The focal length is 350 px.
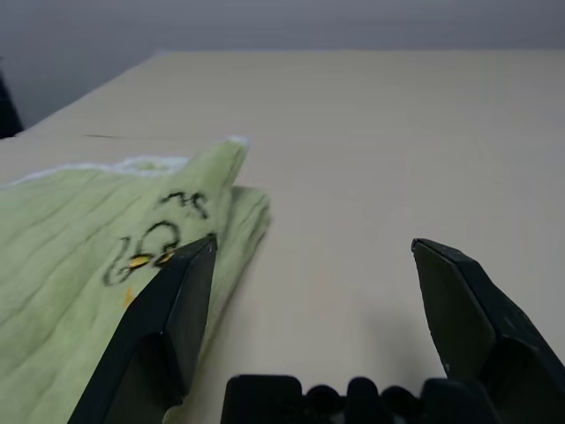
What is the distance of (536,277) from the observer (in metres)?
0.200

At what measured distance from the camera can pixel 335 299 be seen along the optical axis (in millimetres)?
185

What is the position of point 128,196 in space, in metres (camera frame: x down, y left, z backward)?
(-0.010, 0.076, -0.170)

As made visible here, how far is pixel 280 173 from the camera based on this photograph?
31.4cm

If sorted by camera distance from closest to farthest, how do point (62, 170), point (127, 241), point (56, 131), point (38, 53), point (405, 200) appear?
point (127, 241)
point (62, 170)
point (405, 200)
point (56, 131)
point (38, 53)

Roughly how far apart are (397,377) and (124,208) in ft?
0.473

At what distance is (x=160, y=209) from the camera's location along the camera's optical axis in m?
0.160

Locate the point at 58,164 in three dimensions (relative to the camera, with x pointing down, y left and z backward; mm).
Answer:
(-49, 210, -321)

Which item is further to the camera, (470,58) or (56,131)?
(470,58)

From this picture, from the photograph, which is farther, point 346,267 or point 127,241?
point 346,267

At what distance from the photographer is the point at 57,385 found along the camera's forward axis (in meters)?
0.112

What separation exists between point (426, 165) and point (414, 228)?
0.382 feet

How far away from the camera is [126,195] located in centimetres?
17.1

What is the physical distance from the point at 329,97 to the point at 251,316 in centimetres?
43.3

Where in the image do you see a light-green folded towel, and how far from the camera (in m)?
(79, 229), 0.157 m

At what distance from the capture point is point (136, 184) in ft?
0.584

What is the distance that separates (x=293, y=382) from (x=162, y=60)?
0.868m

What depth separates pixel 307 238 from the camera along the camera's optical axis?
230mm
